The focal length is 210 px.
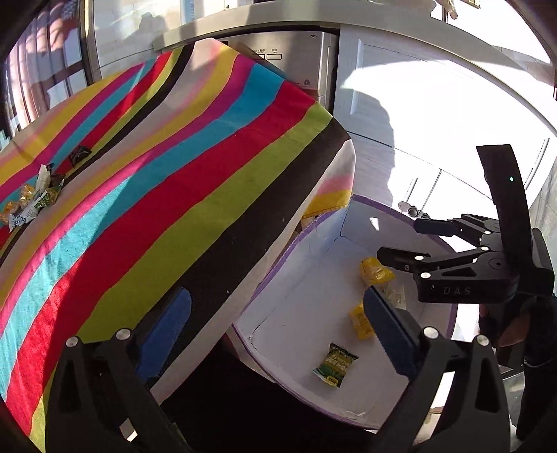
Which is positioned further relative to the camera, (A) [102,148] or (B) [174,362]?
(A) [102,148]

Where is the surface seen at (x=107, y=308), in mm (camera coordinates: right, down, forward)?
(-122, 57, 110)

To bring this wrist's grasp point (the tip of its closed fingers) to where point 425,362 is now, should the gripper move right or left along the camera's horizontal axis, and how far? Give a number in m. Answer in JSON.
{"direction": "right", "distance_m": 0.049}

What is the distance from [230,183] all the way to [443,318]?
338mm

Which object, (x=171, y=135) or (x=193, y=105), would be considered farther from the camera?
(x=193, y=105)

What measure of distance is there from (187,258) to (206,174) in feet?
0.342

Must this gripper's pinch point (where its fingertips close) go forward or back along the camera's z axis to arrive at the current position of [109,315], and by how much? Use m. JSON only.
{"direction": "back", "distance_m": 0.024}

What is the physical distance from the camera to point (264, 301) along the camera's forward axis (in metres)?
0.287

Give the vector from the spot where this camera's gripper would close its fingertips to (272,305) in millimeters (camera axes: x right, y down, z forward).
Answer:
(-7, 86, 195)

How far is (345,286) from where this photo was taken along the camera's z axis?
1.191ft

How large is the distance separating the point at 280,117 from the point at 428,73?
11.59 inches

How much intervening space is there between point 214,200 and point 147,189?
0.089 meters

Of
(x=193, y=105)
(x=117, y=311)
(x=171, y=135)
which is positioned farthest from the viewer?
(x=193, y=105)

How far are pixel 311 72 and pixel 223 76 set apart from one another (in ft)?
0.550

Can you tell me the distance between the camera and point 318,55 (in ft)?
0.920

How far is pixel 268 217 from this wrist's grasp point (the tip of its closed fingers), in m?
0.067

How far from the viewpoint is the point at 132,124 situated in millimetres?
331

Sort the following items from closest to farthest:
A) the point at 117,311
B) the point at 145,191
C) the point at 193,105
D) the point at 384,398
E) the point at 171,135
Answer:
the point at 117,311 → the point at 145,191 → the point at 384,398 → the point at 171,135 → the point at 193,105

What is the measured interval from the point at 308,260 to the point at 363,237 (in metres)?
0.132

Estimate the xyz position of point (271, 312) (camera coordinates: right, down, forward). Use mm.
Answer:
(-9, 137, 335)

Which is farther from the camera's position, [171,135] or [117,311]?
[171,135]

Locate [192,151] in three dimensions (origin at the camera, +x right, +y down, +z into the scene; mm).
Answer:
(-110, -100, 249)

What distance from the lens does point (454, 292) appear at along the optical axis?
10.0 centimetres

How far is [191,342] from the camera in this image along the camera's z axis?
12.9 centimetres

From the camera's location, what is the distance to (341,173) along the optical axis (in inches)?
12.53

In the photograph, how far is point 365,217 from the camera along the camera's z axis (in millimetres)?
378

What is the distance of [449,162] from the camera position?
318 millimetres
